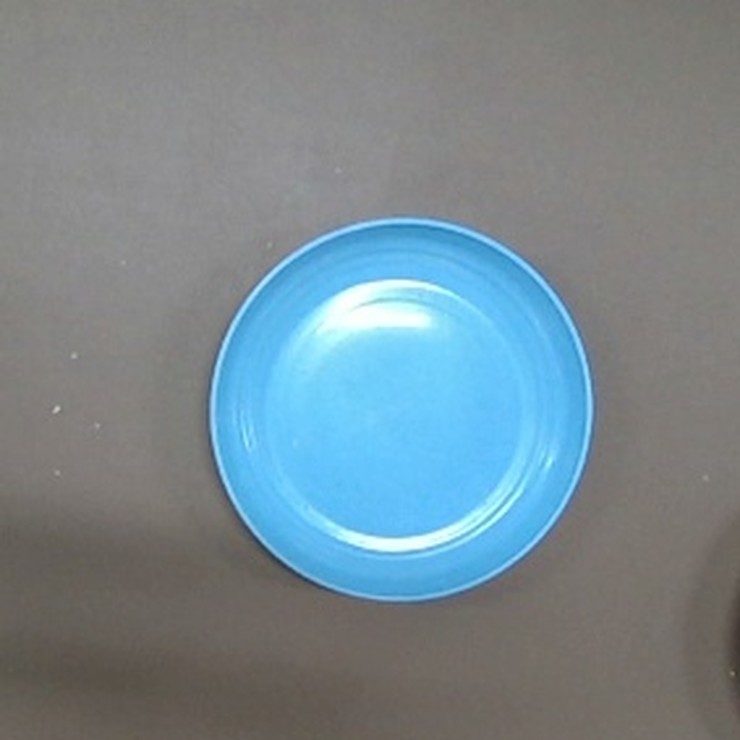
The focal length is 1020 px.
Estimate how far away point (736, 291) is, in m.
0.549
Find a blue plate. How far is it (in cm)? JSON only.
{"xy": [398, 393], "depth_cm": 53.6}
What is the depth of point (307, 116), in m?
0.531
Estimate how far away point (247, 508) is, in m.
0.527
